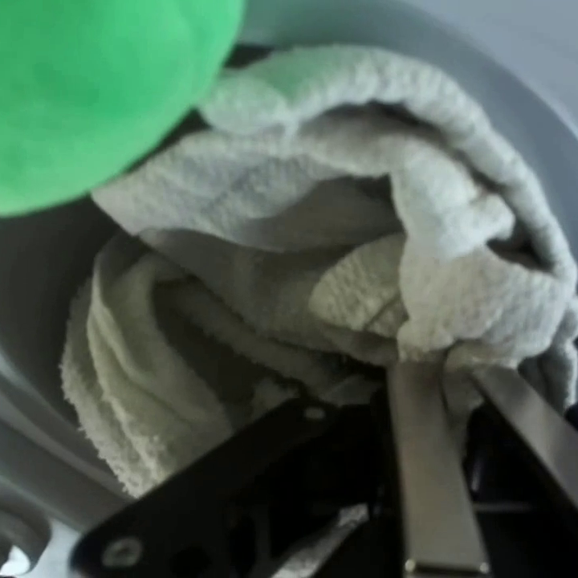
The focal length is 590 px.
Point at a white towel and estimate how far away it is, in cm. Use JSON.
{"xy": [339, 217], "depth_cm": 11.2}
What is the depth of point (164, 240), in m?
0.121
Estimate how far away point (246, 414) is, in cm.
13.5
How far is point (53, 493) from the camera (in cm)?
17.9
